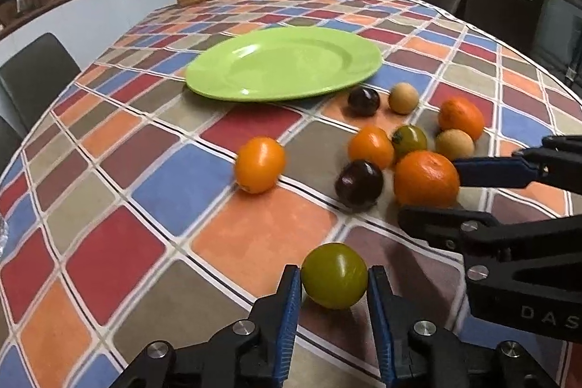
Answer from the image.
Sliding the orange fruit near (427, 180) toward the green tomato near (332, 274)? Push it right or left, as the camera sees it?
Left.
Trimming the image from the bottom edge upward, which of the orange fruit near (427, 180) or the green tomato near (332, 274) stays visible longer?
The orange fruit.
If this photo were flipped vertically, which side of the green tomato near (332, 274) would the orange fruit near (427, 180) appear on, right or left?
Right.
